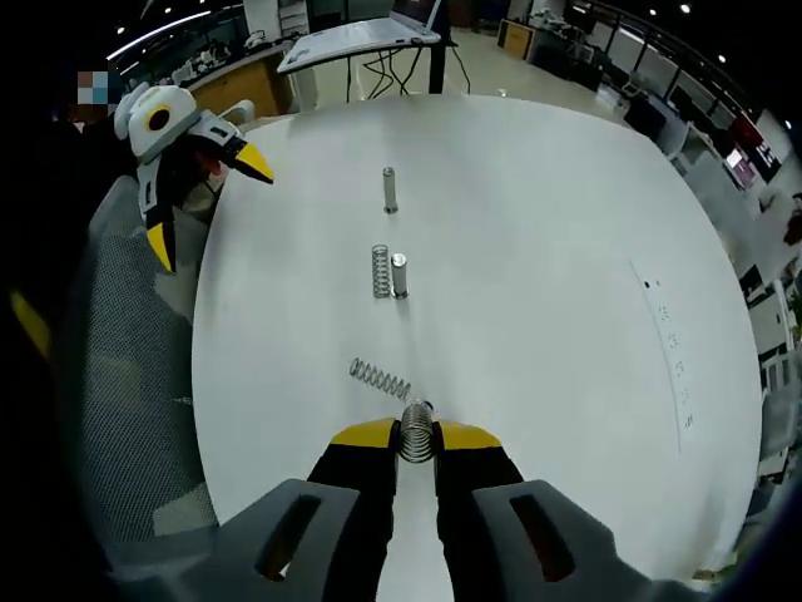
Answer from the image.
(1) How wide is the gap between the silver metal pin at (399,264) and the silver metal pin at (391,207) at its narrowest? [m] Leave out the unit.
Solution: 0.09
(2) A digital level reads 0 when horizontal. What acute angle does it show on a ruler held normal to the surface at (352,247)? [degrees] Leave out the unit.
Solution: 90
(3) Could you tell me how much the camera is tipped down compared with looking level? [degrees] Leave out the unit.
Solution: 67
